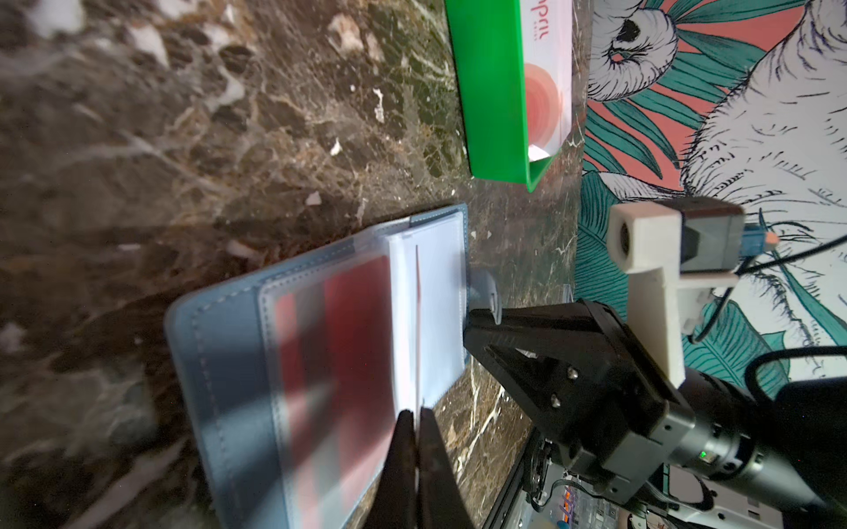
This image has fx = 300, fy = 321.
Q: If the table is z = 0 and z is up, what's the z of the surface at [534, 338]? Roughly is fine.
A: 5 cm
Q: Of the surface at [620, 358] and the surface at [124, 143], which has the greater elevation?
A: the surface at [620, 358]
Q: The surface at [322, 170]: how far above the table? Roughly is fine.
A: 0 cm
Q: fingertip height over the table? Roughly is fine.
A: 4 cm
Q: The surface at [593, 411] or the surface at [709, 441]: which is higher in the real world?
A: the surface at [709, 441]
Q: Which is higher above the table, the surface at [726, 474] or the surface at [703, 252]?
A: the surface at [726, 474]
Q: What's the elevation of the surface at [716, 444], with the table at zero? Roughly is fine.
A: 13 cm
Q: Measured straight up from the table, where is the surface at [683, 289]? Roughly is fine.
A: 11 cm
